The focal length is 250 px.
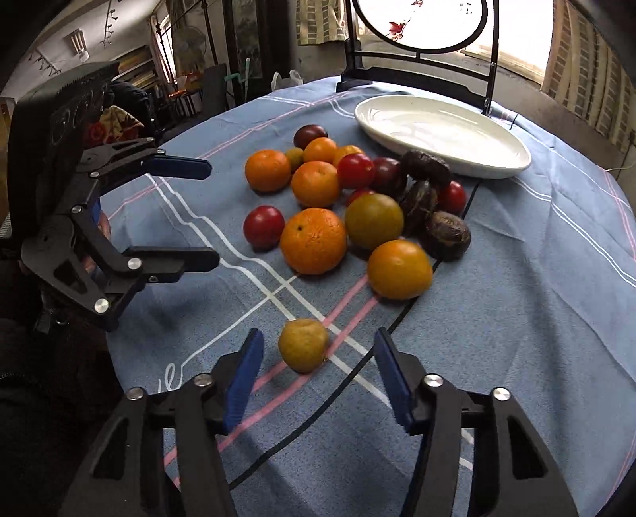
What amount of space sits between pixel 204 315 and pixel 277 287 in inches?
2.04

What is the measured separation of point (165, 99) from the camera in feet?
7.68

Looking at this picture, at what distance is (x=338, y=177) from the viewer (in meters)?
0.19

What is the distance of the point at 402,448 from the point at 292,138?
0.35 metres

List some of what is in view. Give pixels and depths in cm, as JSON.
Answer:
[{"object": "small dull-yellow round fruit", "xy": [303, 344], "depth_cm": 11.5}]

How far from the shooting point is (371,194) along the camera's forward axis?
15.1cm

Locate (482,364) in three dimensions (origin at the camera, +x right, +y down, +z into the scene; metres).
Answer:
(0.097, 0.056, 0.114)

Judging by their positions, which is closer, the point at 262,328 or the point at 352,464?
the point at 352,464

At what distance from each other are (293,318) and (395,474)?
0.349 ft

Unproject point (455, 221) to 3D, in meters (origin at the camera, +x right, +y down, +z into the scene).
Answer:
(0.102, -0.037, 0.161)

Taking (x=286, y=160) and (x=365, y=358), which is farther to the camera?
(x=286, y=160)

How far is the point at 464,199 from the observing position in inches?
7.08

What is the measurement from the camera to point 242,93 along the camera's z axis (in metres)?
1.44

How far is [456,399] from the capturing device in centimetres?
6.2

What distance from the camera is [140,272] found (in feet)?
0.32

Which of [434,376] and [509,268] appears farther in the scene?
[509,268]

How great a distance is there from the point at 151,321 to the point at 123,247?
120 mm

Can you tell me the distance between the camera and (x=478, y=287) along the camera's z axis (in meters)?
0.15
